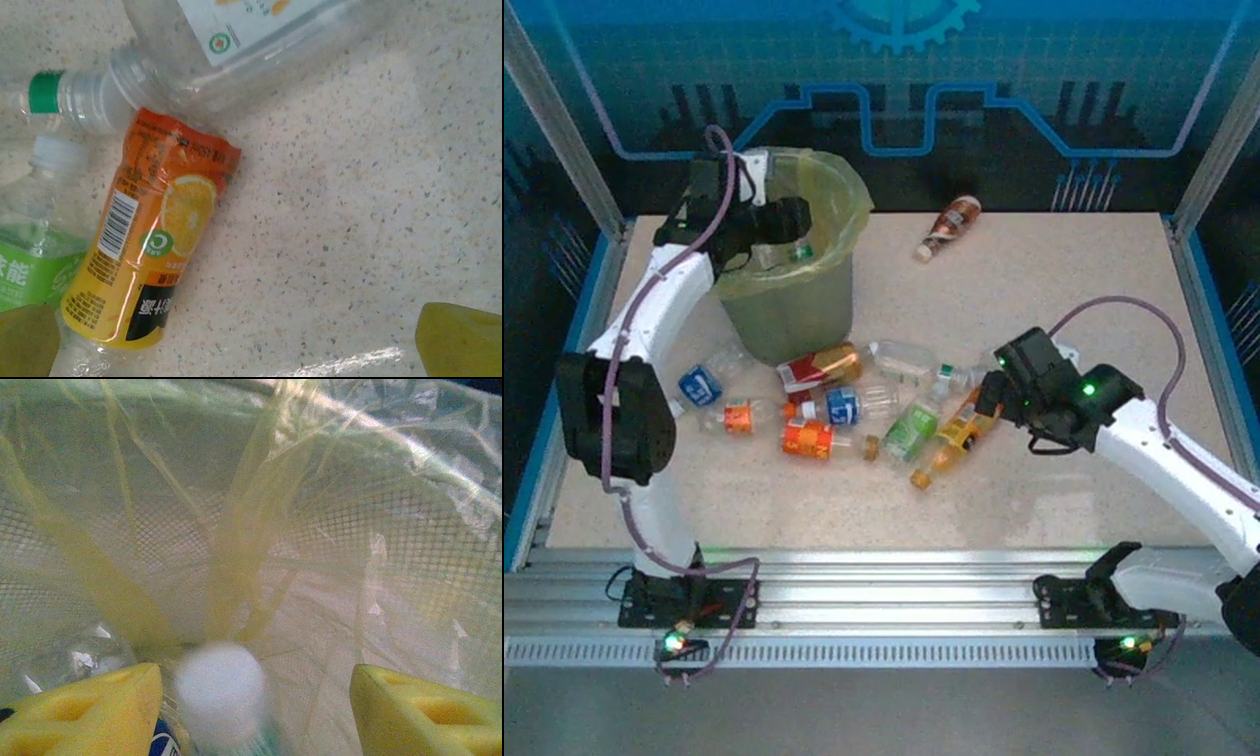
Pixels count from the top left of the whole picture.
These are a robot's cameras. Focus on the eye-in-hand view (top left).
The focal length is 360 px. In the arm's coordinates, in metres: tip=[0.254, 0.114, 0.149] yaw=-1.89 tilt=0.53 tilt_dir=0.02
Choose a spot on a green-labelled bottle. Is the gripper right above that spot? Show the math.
Green-labelled bottle: pixel (20, 261)
Spot straight below the gripper: (277, 251)
Error right in the image ≈ -0.139 m
Error up in the image ≈ -0.002 m
Image right, in the arm's axes = (cos(yaw), sin(yaw)) = (cos(-1.89), sin(-1.89)) = (-0.314, -0.949)
Image up, in the arm's axes = (-sin(yaw), cos(yaw)) = (0.949, -0.314)
Move = error right × image right + error up × image up = -0.139 × (-0.314, -0.949) + (-0.002) × (0.949, -0.314) = (0.042, 0.133) m
Goal = tip + move = (0.254, 0.114) + (0.042, 0.133) = (0.296, 0.247) m
Distance to move = √(0.042² + 0.133²) = 0.139 m
Lined up (within 0.02 m)? 0.139 ≥ 0.02, so no
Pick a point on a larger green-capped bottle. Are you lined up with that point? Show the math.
Larger green-capped bottle: pixel (266, 17)
Spot straight below the gripper: (277, 251)
Error right in the image ≈ 0.000 m
Error up in the image ≈ 0.123 m
Image right, in the arm's axes = (cos(yaw), sin(yaw)) = (cos(-1.89), sin(-1.89)) = (-0.314, -0.949)
Image up, in the arm's axes = (-sin(yaw), cos(yaw)) = (0.949, -0.314)
Move = error right × image right + error up × image up = 0.000 × (-0.314, -0.949) + 0.123 × (0.949, -0.314) = (0.117, -0.039) m
Goal = tip + move = (0.254, 0.114) + (0.117, -0.039) = (0.371, 0.075) m
Distance to move = √(0.117² + (-0.039)²) = 0.123 m
Lined up (within 0.02 m)? 0.123 ≥ 0.02, so no
